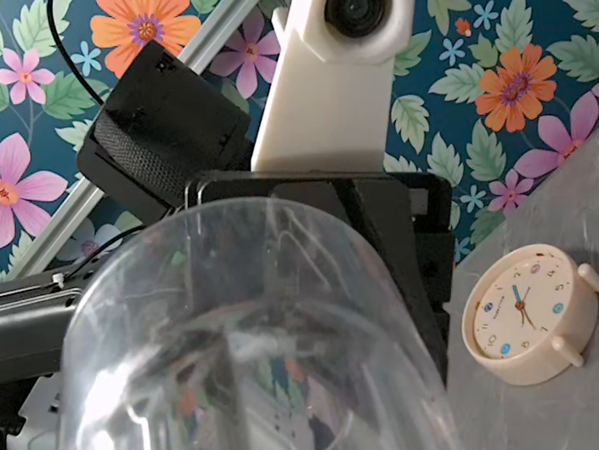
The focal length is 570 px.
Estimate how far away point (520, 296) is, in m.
0.550
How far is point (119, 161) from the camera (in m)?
0.266
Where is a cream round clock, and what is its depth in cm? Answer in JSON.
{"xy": [532, 304], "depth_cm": 53.1}
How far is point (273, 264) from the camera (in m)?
0.106
